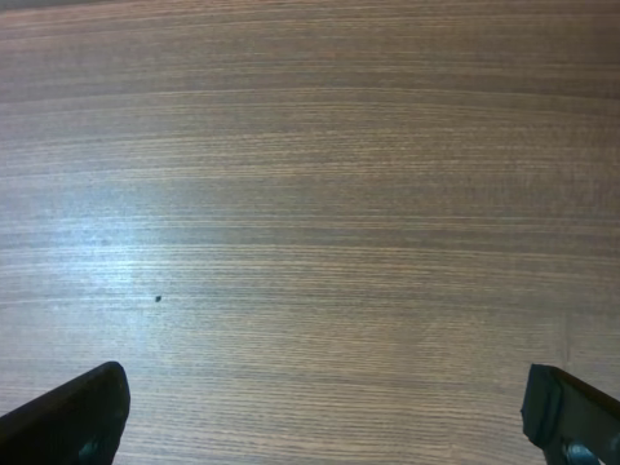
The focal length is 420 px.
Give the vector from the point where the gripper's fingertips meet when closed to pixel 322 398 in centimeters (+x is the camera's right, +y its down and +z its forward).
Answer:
(0.4, 8.5, 20.6)

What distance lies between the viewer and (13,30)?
412 millimetres

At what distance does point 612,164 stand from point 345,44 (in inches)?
9.03

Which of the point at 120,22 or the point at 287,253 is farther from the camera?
the point at 120,22

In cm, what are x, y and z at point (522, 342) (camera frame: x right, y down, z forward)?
(14.9, 7.8, 28.5)

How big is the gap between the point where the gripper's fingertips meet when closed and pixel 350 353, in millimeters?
217

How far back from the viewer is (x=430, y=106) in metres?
0.328

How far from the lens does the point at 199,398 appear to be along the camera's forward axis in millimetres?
316

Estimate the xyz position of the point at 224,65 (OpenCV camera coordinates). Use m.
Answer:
(-0.074, -0.145, 0.367)

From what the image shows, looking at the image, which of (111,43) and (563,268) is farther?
(111,43)

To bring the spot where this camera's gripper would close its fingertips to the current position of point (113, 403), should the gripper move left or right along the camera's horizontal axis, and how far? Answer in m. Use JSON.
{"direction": "left", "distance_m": 0.047}

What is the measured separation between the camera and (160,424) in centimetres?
31.7

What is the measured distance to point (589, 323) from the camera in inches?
11.00

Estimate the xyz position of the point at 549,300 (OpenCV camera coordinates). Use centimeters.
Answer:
(17.0, 4.8, 28.7)

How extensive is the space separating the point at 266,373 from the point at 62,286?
186 millimetres

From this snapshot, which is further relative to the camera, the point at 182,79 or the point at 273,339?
the point at 182,79

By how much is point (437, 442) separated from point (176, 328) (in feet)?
0.684

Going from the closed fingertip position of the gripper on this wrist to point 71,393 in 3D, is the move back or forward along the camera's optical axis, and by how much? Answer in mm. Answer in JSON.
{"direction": "back", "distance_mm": 17}

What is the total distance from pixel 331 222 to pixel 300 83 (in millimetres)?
123

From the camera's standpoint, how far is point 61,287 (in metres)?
0.353

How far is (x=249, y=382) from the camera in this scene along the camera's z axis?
0.312 m

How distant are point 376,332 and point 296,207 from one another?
0.372 ft

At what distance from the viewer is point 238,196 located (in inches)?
13.44

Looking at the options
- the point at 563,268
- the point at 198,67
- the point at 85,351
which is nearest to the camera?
the point at 563,268

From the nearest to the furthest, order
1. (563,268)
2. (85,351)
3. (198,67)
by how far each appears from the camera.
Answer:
1. (563,268)
2. (85,351)
3. (198,67)

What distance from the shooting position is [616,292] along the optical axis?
28.0 cm

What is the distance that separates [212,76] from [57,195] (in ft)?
0.551
